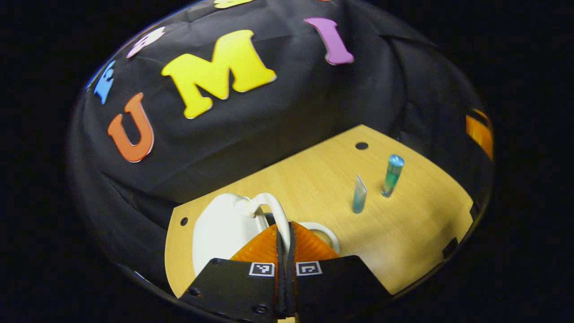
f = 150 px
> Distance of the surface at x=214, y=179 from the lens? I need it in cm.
roughly 58.9 centimetres
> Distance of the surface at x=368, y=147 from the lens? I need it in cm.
roughly 41.5 centimetres
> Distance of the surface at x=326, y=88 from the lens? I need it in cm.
roughly 50.2 centimetres
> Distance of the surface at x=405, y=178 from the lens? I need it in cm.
roughly 27.9 centimetres
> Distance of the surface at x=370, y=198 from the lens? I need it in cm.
roughly 28.9 centimetres
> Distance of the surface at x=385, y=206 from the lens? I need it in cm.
roughly 25.5 centimetres
